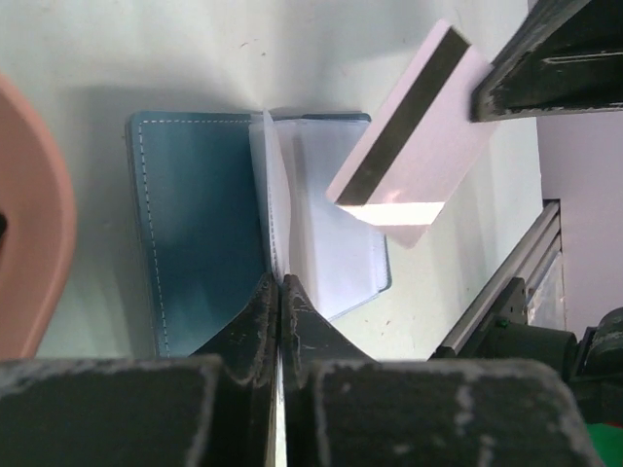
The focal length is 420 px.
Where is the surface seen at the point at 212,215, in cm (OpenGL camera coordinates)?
(-3.8, 0.7, -15.7)

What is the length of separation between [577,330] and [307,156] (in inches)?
25.60

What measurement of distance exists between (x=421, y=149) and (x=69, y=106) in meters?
0.136

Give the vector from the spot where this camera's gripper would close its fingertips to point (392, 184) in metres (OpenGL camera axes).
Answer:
(0.046, 0.040, -0.037)

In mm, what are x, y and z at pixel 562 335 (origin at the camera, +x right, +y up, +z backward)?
(209, -85, -360)

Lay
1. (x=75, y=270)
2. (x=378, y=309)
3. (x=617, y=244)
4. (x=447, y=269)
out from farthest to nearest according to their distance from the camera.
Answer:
(x=617, y=244)
(x=447, y=269)
(x=378, y=309)
(x=75, y=270)

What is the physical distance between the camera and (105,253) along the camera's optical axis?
0.134 metres

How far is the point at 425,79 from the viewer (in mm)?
176

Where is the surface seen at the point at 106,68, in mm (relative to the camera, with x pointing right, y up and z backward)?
(-68, 55, -134)

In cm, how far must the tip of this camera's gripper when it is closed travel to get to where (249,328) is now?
5.4

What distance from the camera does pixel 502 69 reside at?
181mm

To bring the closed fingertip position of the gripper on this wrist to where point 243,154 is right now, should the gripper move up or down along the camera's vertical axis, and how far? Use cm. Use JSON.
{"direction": "up", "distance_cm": 5.1}

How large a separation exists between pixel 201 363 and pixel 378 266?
211 mm

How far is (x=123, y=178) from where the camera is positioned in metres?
0.138

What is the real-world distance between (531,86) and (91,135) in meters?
0.178

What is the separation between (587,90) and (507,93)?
0.040 metres

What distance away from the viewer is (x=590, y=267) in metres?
0.623

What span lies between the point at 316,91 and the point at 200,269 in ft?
0.375

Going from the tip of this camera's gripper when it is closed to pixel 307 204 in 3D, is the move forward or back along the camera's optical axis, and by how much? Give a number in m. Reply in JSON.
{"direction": "forward", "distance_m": 0.048}

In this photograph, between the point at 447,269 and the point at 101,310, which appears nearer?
the point at 101,310

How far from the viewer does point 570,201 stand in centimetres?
60.6

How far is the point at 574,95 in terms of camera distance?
0.191m

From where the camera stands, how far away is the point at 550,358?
34.6 centimetres

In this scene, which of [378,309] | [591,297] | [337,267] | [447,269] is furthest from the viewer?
[591,297]

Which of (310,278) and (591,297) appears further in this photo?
(591,297)

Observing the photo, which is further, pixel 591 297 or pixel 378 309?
pixel 591 297

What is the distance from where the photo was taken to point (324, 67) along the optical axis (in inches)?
8.60
